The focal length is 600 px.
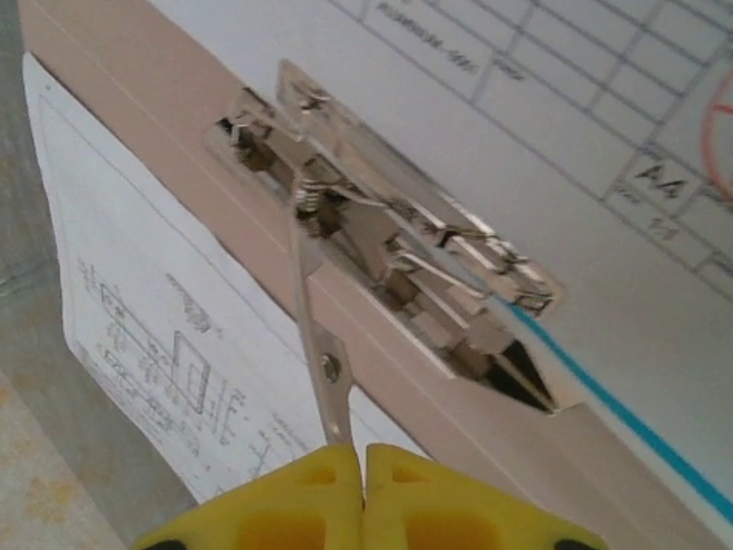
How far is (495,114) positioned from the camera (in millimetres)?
92

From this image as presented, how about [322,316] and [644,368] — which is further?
[322,316]

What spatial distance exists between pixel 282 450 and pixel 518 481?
4.23 inches

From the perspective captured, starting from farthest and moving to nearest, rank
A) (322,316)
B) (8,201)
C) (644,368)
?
(8,201), (322,316), (644,368)

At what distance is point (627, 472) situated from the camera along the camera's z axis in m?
0.109

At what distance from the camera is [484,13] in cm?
8.5

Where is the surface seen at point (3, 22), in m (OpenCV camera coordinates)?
(-0.133, -0.092, 0.215)

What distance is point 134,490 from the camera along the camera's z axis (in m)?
0.475

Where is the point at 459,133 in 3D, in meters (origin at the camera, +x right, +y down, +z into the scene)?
(0.015, -0.023, 0.098)

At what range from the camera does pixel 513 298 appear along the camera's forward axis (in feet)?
0.349

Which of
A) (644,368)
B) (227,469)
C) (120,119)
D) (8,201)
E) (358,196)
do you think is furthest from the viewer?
(8,201)

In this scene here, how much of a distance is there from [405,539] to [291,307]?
0.097 metres

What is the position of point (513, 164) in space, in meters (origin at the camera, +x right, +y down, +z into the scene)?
(0.023, -0.018, 0.094)

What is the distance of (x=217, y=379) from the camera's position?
0.226m

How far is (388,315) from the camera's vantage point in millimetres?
130

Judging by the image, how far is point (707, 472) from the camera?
0.097m

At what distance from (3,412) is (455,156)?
79.4cm

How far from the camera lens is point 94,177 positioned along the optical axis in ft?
0.713

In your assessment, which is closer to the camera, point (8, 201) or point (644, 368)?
point (644, 368)

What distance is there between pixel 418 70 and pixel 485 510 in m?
0.067

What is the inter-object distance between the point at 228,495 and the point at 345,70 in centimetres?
7.4

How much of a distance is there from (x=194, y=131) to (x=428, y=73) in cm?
7.9

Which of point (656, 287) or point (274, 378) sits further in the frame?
point (274, 378)
